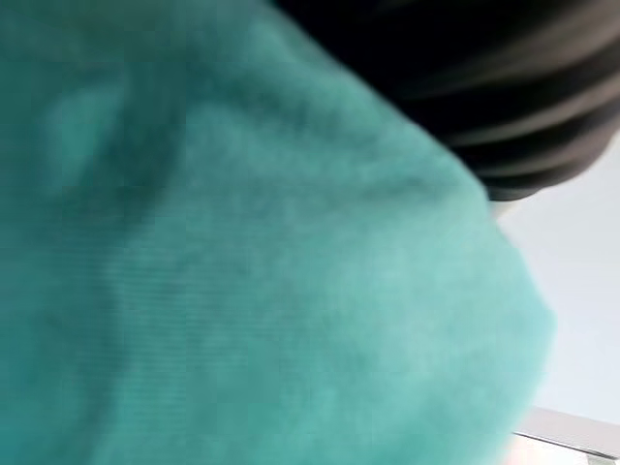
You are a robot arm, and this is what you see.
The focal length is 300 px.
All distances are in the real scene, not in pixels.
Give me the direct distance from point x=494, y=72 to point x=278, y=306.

2.5 in.

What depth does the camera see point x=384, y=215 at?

2.5 in.

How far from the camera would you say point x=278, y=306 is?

2.1 in.

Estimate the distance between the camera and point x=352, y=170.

2.5 in.

